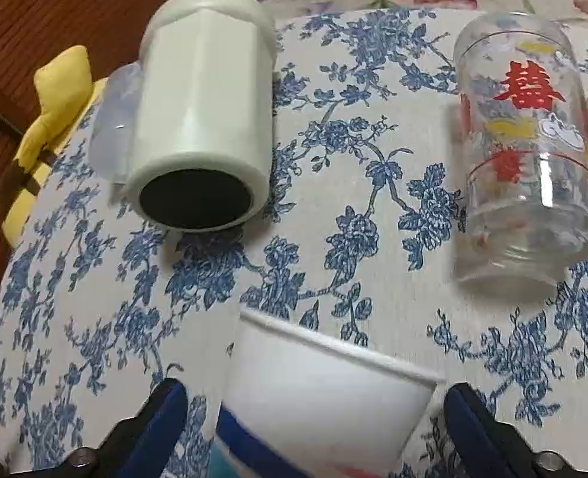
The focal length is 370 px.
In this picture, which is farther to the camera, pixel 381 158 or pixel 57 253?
pixel 57 253

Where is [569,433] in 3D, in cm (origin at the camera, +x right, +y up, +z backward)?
(10.5, -7.1, -9.3)

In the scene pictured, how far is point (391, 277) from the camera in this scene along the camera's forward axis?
150mm

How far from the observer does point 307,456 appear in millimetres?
78

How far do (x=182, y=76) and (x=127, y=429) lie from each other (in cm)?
14.5

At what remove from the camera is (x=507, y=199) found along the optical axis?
0.10 metres

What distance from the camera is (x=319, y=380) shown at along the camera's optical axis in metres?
0.08

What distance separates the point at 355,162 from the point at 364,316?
81 mm

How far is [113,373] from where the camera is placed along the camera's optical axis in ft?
0.59

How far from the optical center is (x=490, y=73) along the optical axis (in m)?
0.12

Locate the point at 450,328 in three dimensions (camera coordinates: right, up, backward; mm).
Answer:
(62, -34, -131)

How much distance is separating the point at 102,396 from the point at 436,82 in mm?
269

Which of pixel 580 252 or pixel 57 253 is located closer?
pixel 580 252

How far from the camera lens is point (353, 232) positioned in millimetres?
165

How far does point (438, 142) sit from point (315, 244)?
83 mm

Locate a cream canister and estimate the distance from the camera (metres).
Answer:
(202, 110), 0.146 metres

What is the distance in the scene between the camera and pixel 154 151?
140mm

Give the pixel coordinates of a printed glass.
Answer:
(527, 152)

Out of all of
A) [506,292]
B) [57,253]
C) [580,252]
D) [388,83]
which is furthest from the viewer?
[57,253]
